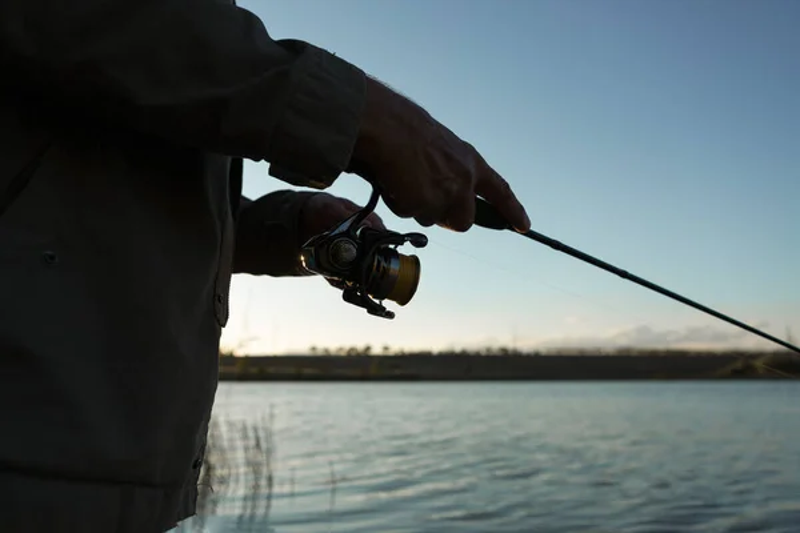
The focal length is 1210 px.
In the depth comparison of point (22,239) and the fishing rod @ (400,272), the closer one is point (22,239).
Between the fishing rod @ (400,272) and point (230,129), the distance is 316 mm.
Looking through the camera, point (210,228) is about 954 mm away.
